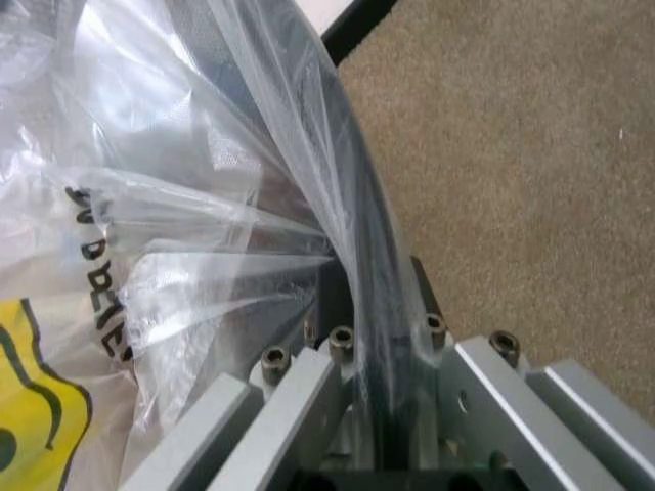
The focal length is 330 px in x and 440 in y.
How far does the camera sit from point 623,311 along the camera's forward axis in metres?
0.303

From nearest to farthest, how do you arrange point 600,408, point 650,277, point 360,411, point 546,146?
point 600,408
point 360,411
point 650,277
point 546,146

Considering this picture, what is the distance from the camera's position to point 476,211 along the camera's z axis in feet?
1.262

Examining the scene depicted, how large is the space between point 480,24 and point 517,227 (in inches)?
8.17

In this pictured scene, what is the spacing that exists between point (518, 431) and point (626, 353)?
1.107 ft

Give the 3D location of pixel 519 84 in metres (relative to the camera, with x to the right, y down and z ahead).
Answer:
(0.228, -0.145, 0.385)

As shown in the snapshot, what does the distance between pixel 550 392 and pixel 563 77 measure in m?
0.397

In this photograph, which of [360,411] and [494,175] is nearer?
[360,411]

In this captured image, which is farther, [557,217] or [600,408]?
[557,217]

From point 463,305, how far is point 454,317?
0.045ft

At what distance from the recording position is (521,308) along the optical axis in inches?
13.58

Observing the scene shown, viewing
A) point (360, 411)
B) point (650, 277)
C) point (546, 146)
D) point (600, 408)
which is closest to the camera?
point (600, 408)

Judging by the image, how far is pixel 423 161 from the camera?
0.428 m

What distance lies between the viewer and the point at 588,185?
1.096 feet

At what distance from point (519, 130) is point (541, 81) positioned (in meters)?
0.048

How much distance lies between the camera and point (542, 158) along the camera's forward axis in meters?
0.360

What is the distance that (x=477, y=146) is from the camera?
0.397 meters

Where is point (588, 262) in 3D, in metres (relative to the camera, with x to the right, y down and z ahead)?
(0.261, 0.010, 0.323)

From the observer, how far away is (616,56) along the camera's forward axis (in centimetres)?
34.1

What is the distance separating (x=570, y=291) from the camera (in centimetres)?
32.6

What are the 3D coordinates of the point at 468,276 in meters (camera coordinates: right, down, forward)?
(0.164, 0.024, 0.377)

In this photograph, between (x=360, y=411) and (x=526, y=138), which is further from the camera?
(x=526, y=138)

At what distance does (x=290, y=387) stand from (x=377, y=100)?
451 millimetres
